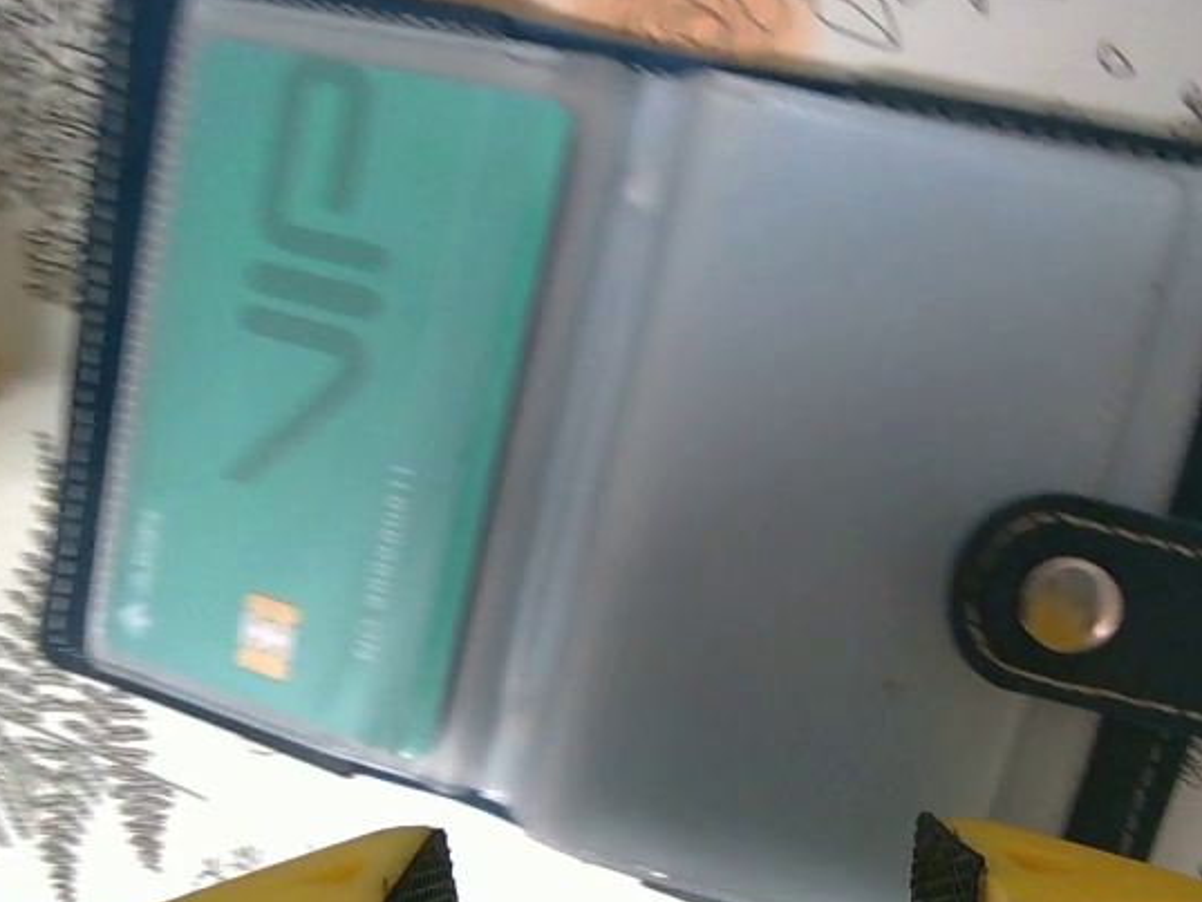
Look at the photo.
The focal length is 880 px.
Query: Let me know the length of the teal-green credit card at (350, 215).
1) 173 mm 2) 123 mm 3) 87 mm
Result: 3
Query: If I drew a straight line from the teal-green credit card at (350, 215) to the card holder at (645, 551), how long would it be?
1) 58 mm 2) 100 mm
Result: 1
